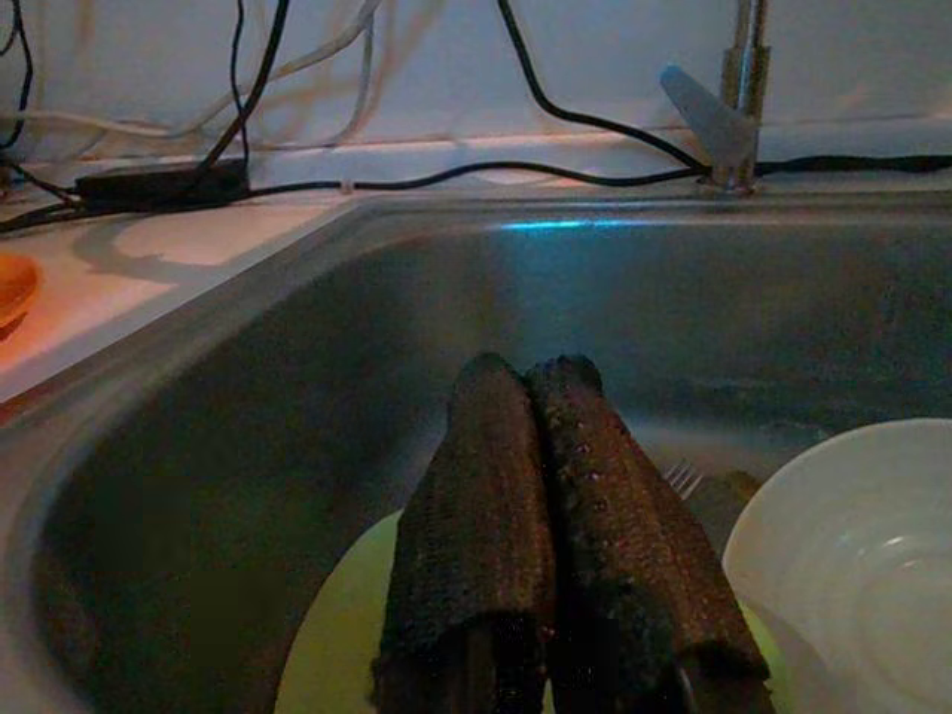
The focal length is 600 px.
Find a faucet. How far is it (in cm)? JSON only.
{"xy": [725, 122], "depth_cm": 36.4}
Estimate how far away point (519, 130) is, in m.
0.490
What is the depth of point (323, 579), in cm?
32.7
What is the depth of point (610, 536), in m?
0.060
